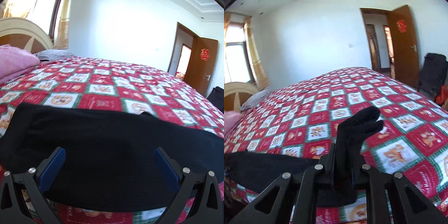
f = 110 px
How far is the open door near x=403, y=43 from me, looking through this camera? ~1.7 m.
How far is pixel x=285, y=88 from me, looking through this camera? ~1.4 m.
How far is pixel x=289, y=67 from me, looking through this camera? ~2.2 m.
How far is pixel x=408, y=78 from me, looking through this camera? ~2.0 m.
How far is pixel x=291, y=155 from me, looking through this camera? ~0.3 m.
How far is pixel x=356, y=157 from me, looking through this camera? ~0.1 m.
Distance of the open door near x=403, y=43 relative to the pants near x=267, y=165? ~2.9 m.
